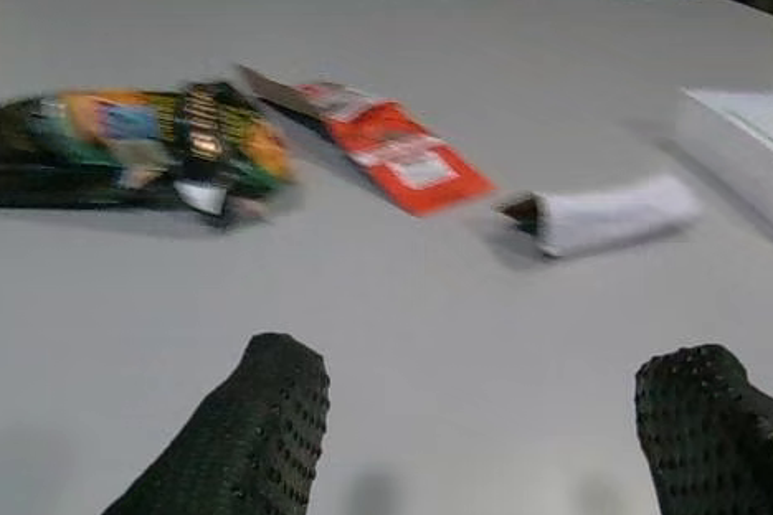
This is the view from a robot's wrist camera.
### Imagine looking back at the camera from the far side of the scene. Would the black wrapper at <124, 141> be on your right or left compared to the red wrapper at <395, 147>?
right

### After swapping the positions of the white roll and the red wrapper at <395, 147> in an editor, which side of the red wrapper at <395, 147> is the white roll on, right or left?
left

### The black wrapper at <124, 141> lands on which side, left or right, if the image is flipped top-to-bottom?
left

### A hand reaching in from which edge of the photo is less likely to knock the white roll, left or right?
left

